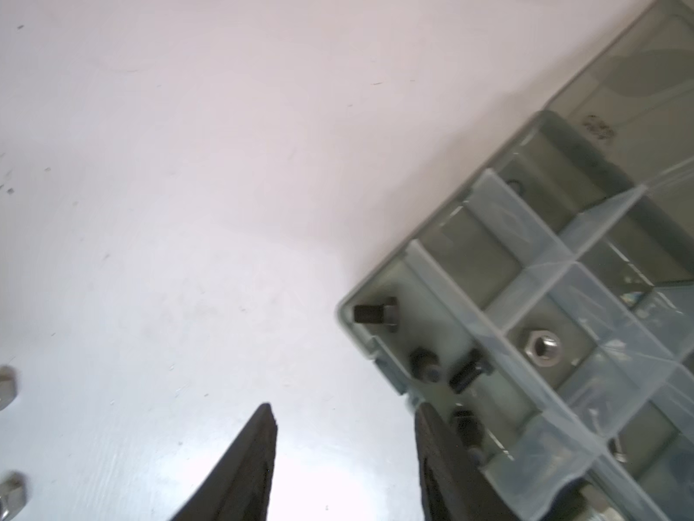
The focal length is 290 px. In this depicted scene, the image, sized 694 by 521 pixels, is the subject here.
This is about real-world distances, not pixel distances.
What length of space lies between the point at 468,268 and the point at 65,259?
1.110ft

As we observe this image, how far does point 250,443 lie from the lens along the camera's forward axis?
73mm

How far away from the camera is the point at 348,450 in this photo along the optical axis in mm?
220

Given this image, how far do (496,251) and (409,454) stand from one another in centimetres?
15.7

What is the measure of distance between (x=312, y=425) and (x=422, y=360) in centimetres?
9.5

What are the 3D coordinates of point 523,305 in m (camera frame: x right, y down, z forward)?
(0.104, 0.024, 0.172)

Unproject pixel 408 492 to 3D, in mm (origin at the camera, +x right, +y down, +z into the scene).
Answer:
(44, 156, 214)

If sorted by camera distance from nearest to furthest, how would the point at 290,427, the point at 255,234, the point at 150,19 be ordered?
1. the point at 290,427
2. the point at 255,234
3. the point at 150,19

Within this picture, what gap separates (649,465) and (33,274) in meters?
0.495

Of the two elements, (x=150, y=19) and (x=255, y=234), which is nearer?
(x=255, y=234)

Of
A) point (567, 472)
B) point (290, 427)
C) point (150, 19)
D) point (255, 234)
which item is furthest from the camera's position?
point (150, 19)

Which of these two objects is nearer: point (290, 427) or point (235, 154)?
point (290, 427)

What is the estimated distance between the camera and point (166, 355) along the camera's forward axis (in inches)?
9.28

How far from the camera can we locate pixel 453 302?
0.201m

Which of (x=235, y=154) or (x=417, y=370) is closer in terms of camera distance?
(x=417, y=370)

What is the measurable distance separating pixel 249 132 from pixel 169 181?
81 millimetres

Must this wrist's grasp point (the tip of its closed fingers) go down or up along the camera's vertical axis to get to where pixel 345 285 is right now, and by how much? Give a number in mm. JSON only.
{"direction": "up", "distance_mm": 30}

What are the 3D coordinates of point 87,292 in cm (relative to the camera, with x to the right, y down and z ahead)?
(-21.9, 2.5, 24.6)

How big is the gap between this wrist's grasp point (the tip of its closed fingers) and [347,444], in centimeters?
14.8

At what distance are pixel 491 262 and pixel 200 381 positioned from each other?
24.5cm

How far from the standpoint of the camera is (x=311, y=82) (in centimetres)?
26.0

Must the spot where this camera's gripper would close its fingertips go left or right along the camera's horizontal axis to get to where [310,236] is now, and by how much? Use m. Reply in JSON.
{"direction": "left", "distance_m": 0.028}

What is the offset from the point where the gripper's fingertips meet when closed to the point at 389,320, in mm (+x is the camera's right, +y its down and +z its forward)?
(32, -9, 111)

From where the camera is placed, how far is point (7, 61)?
0.279 meters

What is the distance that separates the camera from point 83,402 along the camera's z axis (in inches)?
9.24

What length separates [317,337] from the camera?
0.231m

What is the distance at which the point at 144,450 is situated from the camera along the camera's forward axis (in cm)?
22.8
